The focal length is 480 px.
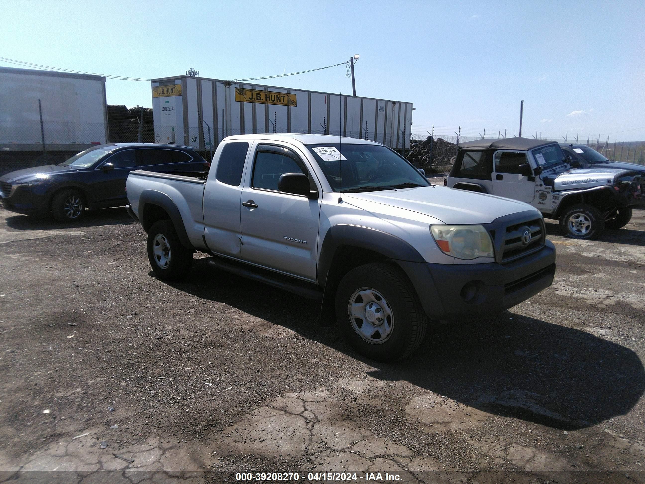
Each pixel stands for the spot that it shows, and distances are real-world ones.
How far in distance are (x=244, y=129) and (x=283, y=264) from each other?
15719 millimetres

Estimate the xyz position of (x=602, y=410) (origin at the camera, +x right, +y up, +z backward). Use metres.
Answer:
(1.93, -1.16, -3.34)

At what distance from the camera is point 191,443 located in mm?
2986

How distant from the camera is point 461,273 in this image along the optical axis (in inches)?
141

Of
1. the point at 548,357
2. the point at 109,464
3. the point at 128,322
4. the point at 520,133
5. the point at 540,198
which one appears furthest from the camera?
the point at 520,133

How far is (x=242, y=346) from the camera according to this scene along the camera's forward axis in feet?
14.5

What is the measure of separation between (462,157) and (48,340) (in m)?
8.58

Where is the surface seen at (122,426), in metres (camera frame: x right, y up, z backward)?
(-1.31, -1.20, -3.15)

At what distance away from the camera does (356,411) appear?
335 centimetres

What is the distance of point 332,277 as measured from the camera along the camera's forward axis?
4273 mm

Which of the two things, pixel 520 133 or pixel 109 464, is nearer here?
pixel 109 464

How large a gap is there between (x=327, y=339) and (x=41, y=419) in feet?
7.83

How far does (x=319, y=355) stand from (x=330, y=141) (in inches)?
86.0

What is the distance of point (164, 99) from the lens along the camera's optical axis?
17828 mm

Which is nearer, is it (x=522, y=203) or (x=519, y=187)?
(x=522, y=203)

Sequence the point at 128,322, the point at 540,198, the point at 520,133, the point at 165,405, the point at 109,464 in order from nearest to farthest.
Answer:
the point at 109,464
the point at 165,405
the point at 128,322
the point at 540,198
the point at 520,133

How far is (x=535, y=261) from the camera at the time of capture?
160 inches

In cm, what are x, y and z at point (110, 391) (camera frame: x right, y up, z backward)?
(-158, -111, -360)

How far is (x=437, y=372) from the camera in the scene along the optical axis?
3936mm

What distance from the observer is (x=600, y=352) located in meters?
4.29

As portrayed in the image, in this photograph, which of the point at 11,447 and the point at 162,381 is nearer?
the point at 11,447

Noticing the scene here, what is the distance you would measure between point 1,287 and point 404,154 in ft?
80.3

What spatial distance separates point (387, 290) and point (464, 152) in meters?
7.43
